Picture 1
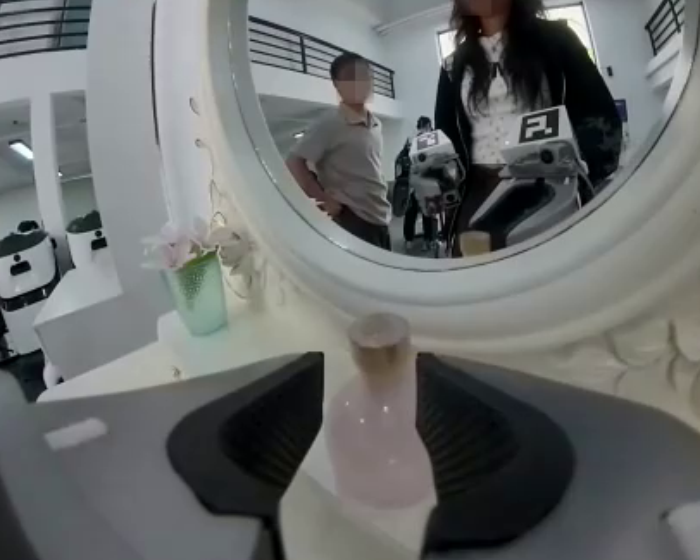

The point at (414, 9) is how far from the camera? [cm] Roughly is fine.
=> around 285 cm
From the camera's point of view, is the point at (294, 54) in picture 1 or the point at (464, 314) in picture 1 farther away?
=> the point at (294, 54) in picture 1
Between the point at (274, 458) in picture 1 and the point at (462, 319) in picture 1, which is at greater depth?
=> the point at (462, 319) in picture 1
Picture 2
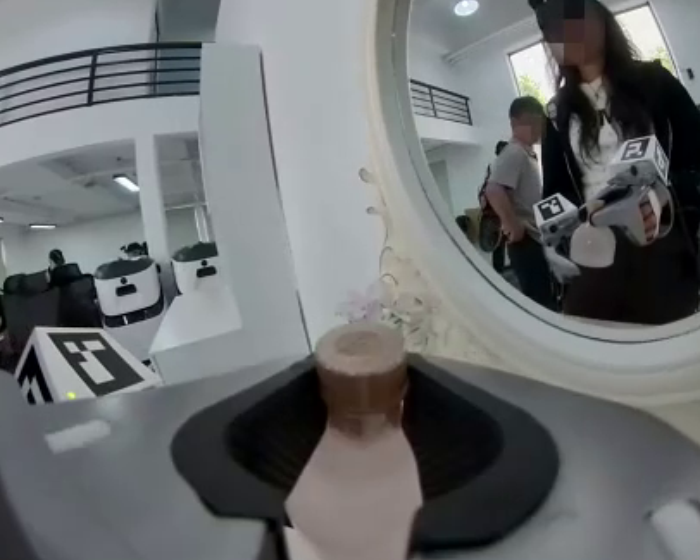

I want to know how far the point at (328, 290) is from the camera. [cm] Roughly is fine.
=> around 75 cm
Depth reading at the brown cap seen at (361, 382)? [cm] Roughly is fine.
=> around 9 cm
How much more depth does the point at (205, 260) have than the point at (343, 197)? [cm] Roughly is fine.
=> around 155 cm
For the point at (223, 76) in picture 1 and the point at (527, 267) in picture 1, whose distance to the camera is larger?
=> the point at (223, 76) in picture 1
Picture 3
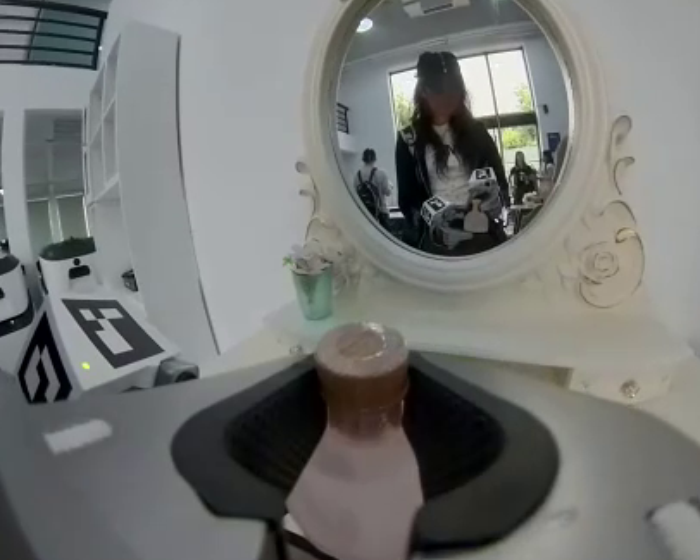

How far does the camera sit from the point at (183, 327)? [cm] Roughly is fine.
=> around 97 cm
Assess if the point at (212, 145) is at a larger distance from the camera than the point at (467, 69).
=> yes
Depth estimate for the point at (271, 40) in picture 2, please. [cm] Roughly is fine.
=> around 67 cm
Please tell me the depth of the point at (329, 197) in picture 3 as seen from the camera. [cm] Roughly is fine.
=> around 50 cm
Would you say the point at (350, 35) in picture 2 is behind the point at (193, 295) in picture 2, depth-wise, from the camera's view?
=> no
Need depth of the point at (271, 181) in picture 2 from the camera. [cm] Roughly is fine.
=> around 94 cm
